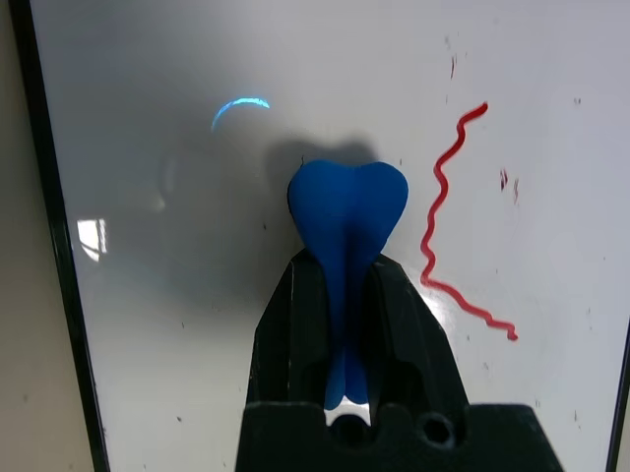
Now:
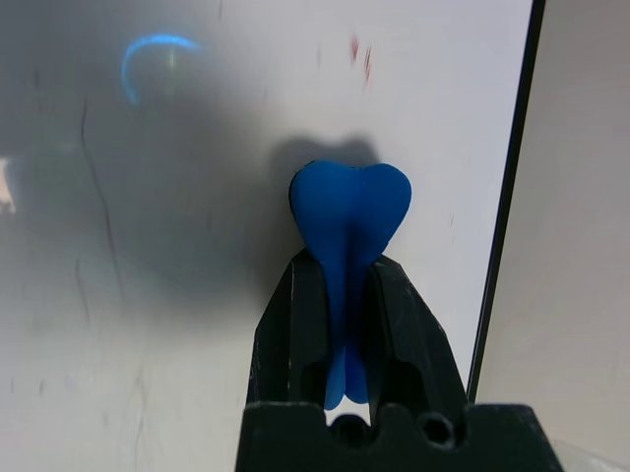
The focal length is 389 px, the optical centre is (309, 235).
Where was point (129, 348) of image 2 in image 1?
hidden
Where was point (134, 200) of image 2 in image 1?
hidden
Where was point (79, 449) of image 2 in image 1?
out of view
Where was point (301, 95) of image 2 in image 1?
[453, 227]
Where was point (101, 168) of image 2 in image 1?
hidden
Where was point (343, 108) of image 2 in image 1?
[487, 234]
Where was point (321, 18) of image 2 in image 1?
[471, 166]
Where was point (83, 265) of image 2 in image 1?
hidden
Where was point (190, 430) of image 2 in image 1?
out of view
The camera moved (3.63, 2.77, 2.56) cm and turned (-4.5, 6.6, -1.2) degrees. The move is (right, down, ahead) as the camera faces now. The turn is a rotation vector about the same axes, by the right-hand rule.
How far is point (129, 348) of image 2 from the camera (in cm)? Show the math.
Match in image 1: hidden, so can't triangulate
Depth by eye ≈ 12.0 cm
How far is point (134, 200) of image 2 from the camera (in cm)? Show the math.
Match in image 1: hidden, so can't triangulate
Depth by eye ≈ 10.9 cm
